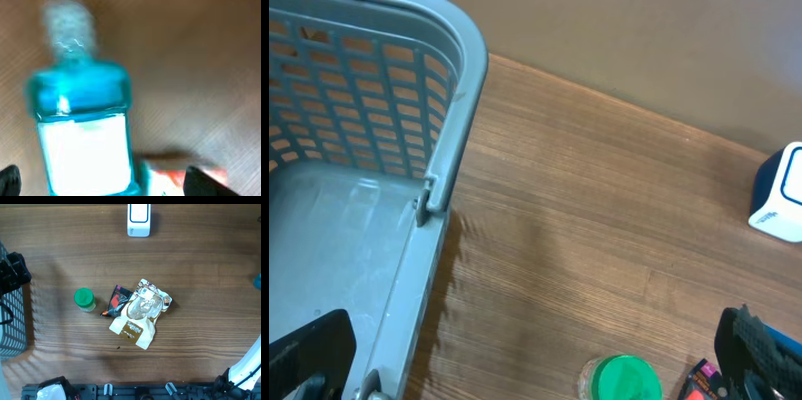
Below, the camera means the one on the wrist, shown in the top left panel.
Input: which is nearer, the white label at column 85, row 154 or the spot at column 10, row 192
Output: spot at column 10, row 192
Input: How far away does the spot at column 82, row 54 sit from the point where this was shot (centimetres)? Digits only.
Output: 17.9
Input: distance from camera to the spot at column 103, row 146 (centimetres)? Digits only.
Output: 14.7
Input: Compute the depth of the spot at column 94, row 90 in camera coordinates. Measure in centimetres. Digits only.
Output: 14.3
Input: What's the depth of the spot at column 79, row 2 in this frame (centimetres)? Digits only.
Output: 17.6
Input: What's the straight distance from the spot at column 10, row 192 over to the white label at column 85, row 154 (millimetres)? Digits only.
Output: 68
